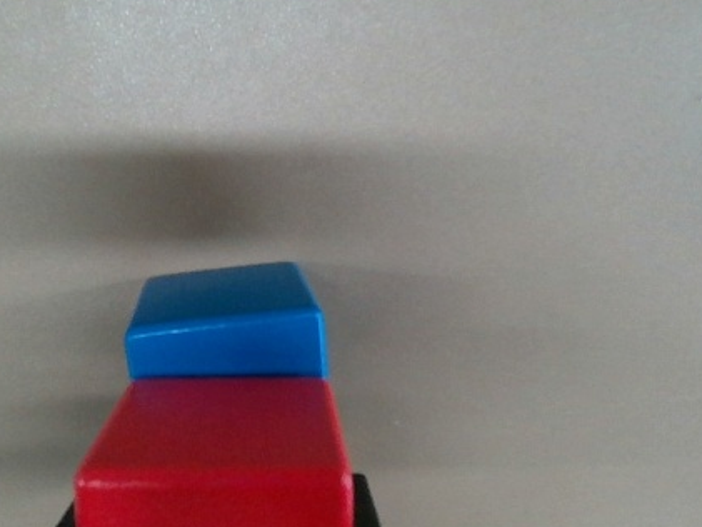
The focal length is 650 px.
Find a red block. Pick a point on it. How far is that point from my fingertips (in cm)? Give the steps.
Where the fingertips would meet: at (233, 506), depth ≈ 16.4 cm
Red block: at (214, 484), depth ≈ 11.7 cm
Ahead = object depth - fingertip depth = 11.7 - 16.4 = -4.7 cm
Right of the fingertips ≈ 0.0 cm
Down from the fingertips ≈ -2.1 cm
Distance = √(ahead² + right² + down²) = √((-4.7)² + 0.0² + (-2.1)²) = 5.1 cm
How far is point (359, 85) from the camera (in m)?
0.192
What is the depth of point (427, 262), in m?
0.209
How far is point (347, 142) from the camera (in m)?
0.196
